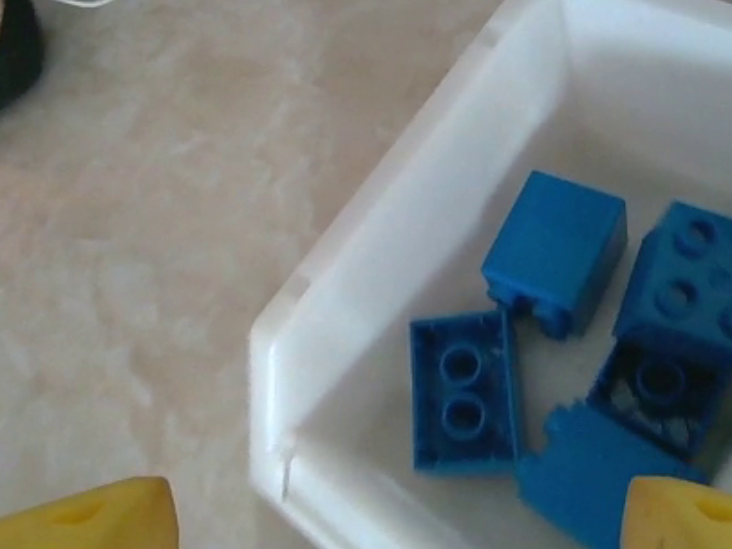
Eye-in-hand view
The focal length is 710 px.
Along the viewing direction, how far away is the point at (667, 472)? 18.1 centimeters.
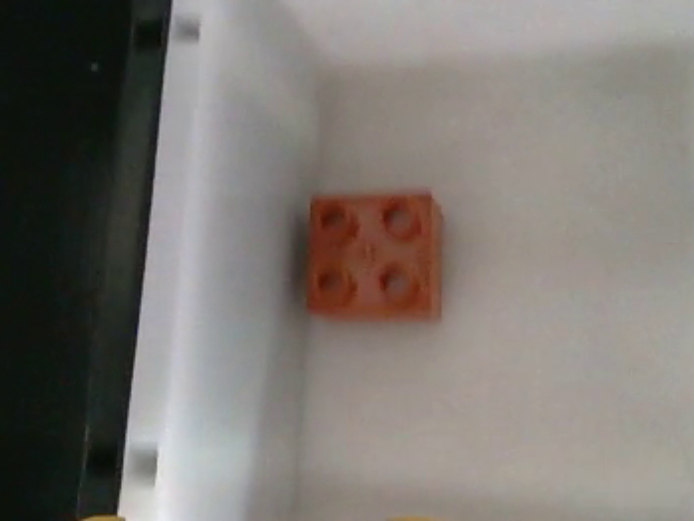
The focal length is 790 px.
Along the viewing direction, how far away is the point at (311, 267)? 20.0 centimeters.
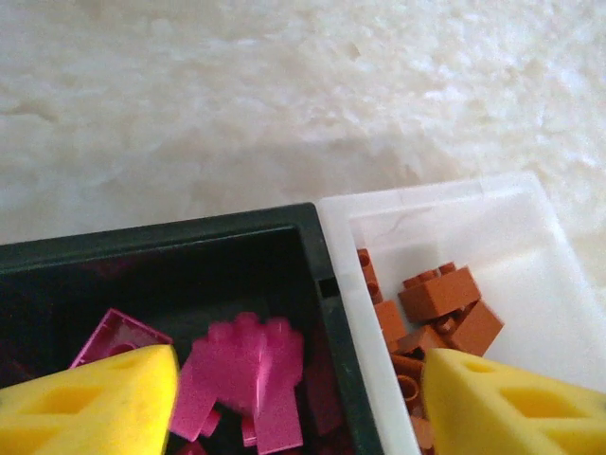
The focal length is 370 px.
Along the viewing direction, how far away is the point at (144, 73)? 23.9 centimeters.
